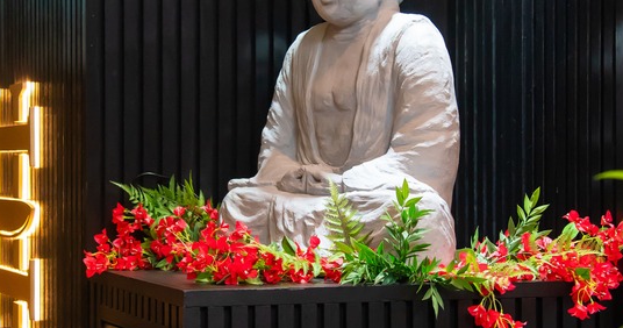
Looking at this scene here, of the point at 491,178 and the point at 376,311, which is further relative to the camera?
the point at 491,178

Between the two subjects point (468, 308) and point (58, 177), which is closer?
point (468, 308)

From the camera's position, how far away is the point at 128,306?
3391 millimetres

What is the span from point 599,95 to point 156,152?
55.4 inches

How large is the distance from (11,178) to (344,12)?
159 centimetres

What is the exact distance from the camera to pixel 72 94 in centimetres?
389

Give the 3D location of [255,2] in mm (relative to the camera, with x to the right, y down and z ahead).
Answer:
(-188, -537, 4030)

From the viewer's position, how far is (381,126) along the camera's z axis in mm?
3588

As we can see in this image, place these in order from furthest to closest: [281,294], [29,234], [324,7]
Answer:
[29,234] → [324,7] → [281,294]

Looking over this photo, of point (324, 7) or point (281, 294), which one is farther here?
point (324, 7)

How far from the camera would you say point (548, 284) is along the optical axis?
10.3 feet

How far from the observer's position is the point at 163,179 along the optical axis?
12.7ft

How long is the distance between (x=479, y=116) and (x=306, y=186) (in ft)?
2.52

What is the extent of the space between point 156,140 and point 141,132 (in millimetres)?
57

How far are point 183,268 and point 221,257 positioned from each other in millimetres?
211

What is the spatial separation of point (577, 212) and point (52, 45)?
1.86 metres

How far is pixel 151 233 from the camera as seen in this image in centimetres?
358

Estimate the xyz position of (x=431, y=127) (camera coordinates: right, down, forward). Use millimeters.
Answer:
(345, -105, 3459)

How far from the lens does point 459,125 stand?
3.82 meters

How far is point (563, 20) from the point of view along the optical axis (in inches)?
139

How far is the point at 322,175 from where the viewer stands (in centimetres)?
350

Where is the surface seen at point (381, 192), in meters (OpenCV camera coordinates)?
(0.19, 0.08, 3.26)

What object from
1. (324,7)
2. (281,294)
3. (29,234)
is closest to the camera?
(281,294)
